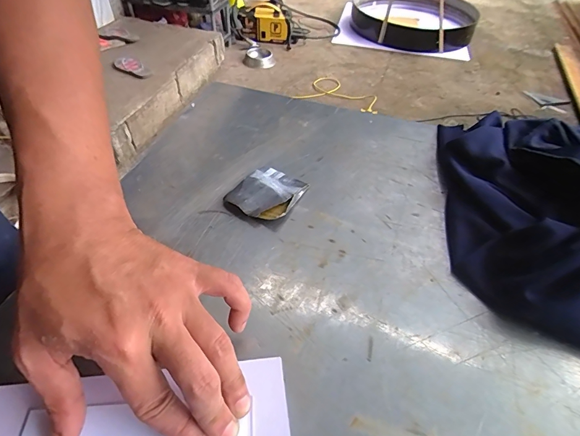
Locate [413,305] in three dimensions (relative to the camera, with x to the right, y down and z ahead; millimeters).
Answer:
(97, 69, 293)

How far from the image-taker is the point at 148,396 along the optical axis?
0.202 meters

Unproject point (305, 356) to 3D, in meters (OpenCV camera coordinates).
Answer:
(0.011, 0.098, 0.264)

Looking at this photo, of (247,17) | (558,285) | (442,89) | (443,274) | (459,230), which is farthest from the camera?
(247,17)

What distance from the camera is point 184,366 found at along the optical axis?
19.6cm

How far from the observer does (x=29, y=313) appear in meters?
0.198

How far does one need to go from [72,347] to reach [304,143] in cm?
31.0

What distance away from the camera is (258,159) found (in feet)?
1.328

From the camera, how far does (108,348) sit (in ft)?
0.614

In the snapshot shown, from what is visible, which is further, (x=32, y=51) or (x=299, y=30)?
(x=299, y=30)

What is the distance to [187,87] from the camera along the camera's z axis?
1896 mm

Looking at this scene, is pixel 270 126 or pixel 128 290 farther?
pixel 270 126

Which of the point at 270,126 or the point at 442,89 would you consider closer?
the point at 270,126

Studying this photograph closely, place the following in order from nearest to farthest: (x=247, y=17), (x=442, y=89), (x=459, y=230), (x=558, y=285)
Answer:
(x=558, y=285)
(x=459, y=230)
(x=442, y=89)
(x=247, y=17)

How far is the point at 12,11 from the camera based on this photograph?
0.750ft

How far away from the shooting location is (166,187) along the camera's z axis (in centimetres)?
37.2

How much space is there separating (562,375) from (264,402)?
209 millimetres

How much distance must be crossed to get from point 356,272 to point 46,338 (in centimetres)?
21.7

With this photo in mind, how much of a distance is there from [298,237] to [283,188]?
61mm

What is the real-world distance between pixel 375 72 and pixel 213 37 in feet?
3.153

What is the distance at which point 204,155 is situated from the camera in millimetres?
412

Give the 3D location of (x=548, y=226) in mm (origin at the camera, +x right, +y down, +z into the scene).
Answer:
(206, 7, 297)

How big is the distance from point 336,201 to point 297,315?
5.10 inches
